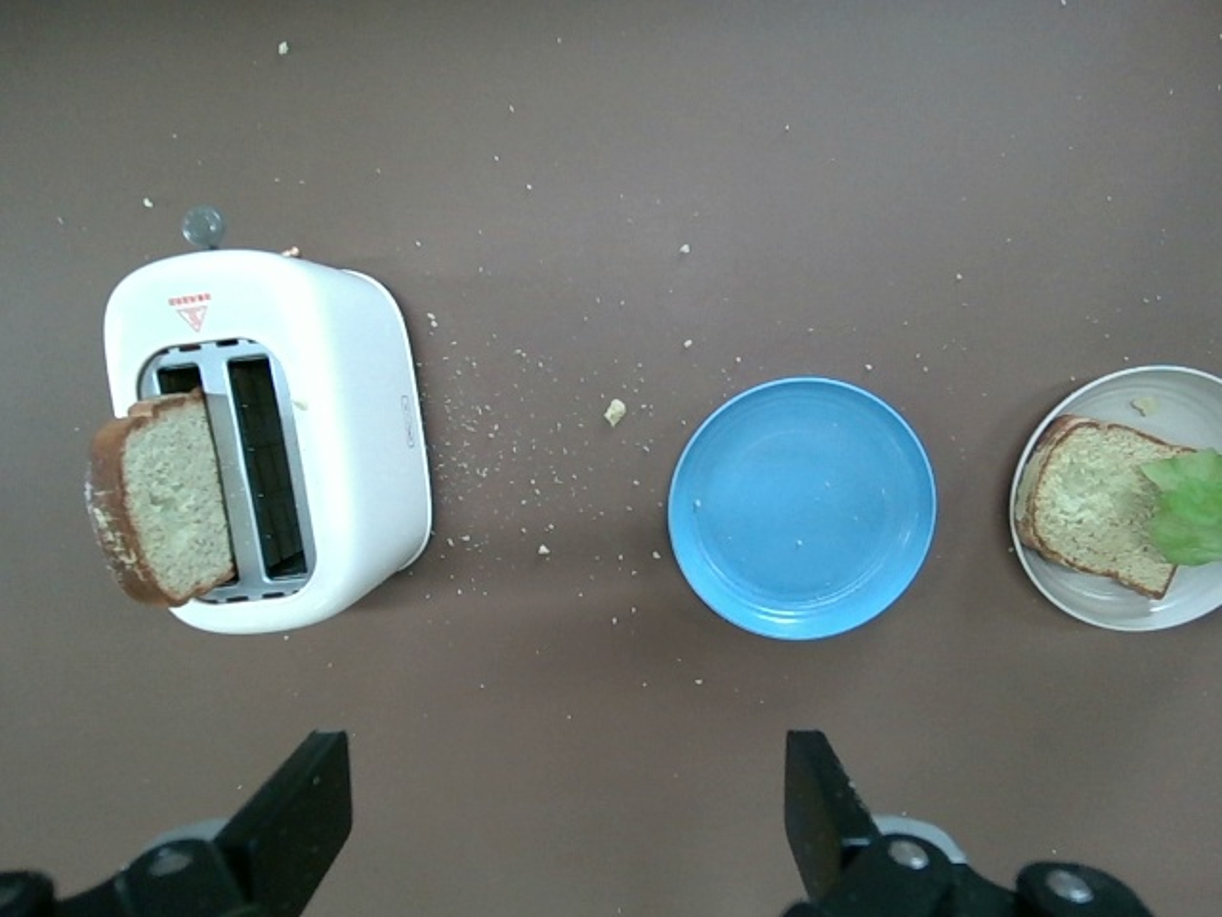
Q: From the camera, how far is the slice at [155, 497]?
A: approximately 14.6 in
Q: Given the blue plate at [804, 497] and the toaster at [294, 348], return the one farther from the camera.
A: the blue plate
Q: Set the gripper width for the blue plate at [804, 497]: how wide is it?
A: approximately 7.7 in
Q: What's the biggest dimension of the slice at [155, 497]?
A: approximately 4.1 in
